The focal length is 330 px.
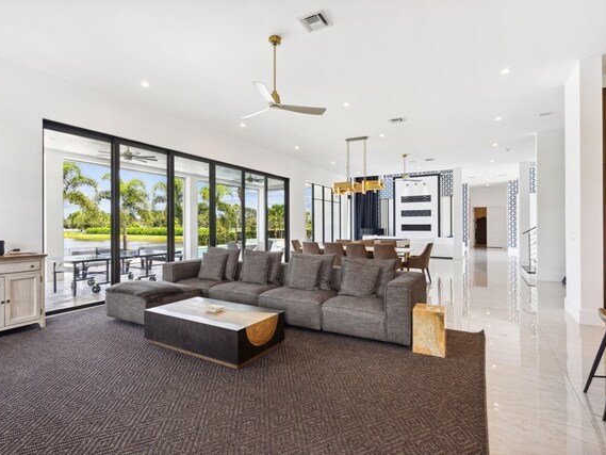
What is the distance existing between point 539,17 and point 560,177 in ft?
17.1

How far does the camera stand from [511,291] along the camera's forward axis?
6.57 metres

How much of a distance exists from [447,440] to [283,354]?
1656 millimetres

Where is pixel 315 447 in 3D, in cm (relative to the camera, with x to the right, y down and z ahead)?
(7, 125, 192)

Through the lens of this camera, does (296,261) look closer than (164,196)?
Yes

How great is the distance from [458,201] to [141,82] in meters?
11.4

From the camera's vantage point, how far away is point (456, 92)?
17.5 ft

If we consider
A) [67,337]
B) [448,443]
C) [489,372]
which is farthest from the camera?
[67,337]

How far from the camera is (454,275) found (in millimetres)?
8460

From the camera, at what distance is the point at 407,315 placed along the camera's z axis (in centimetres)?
342

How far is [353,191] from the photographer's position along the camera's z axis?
854cm

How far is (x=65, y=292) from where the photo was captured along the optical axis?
5.52m

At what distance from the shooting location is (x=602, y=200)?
447 centimetres

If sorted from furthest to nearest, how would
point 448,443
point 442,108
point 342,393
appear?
point 442,108, point 342,393, point 448,443

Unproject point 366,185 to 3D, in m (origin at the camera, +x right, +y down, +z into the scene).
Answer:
(1.63, -1.07, 8.65)

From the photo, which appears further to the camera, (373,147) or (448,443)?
(373,147)

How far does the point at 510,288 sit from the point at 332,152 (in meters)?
5.51

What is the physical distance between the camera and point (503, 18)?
342cm

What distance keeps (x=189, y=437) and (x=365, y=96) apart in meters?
5.12

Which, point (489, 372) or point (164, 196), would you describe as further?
point (164, 196)

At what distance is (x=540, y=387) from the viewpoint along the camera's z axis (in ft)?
9.03

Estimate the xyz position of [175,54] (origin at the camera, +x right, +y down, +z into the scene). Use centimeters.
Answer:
(-155, -209, 402)

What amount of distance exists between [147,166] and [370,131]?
15.4ft
